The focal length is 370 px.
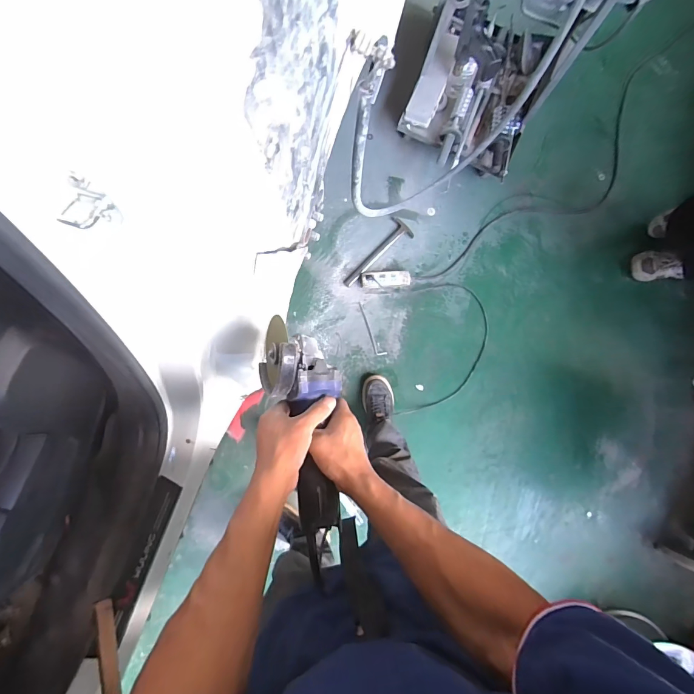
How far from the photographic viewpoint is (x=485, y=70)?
0.908m

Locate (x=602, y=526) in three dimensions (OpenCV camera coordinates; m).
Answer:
(0.957, 0.672, 1.381)

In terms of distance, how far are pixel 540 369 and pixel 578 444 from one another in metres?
0.322

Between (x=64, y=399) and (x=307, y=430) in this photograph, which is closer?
(x=307, y=430)

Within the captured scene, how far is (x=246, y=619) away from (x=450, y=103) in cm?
161.1

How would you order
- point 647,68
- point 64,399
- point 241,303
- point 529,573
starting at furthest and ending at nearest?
point 647,68 → point 529,573 → point 64,399 → point 241,303

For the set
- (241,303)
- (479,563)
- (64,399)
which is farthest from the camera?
(64,399)

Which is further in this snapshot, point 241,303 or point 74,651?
point 74,651

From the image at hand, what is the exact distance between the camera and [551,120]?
147.6 cm

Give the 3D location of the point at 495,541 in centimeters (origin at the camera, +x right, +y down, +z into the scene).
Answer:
(52.7, 68.8, 130.5)

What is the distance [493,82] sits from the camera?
135.4 cm

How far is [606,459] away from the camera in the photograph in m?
1.378

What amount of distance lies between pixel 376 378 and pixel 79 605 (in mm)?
947

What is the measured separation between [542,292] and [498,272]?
0.588 ft

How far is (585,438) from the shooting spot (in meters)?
1.406

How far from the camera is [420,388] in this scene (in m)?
1.346

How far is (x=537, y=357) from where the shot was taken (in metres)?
1.388

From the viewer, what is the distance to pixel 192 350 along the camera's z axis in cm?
57.0

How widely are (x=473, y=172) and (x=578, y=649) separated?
1.513 m

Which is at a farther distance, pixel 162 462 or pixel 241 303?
pixel 162 462

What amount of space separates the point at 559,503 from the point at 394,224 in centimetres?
120.0

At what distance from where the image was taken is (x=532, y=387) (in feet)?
4.601

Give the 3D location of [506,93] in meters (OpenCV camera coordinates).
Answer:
(0.591, -0.944, 1.367)
